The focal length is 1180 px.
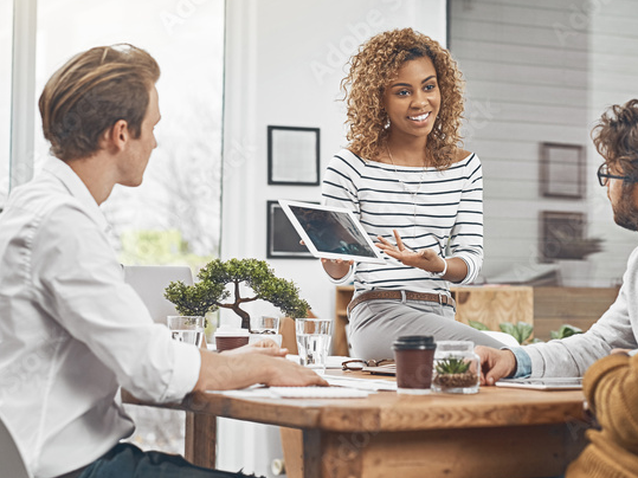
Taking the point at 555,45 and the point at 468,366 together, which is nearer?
the point at 468,366

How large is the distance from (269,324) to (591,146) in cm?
308

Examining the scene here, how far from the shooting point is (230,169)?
18.5 feet

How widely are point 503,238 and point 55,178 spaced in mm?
3887

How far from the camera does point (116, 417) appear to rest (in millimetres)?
2034

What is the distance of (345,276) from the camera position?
9.00 ft

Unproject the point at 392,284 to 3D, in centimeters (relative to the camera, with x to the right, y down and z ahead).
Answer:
(18, 11, 293)

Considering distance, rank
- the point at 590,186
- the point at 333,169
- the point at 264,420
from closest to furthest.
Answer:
1. the point at 264,420
2. the point at 333,169
3. the point at 590,186

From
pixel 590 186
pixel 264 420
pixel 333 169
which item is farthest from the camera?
pixel 590 186

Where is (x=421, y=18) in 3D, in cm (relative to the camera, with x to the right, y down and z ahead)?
(53, -113, 599)

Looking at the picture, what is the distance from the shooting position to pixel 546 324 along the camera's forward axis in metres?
5.39

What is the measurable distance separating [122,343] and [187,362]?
0.42ft

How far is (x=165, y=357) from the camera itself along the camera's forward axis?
1.89m

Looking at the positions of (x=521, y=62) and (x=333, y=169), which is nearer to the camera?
(x=333, y=169)

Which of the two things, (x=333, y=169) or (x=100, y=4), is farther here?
(x=100, y=4)

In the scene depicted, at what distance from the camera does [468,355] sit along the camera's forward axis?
1.96m

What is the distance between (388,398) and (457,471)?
158 mm

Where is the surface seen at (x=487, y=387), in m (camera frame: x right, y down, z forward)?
(0.30, 0.26, 2.09)

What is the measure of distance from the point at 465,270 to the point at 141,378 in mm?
1245

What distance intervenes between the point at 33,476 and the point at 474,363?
735 mm

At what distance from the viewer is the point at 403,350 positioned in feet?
6.58

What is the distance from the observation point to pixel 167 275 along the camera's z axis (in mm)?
3437

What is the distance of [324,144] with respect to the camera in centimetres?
573
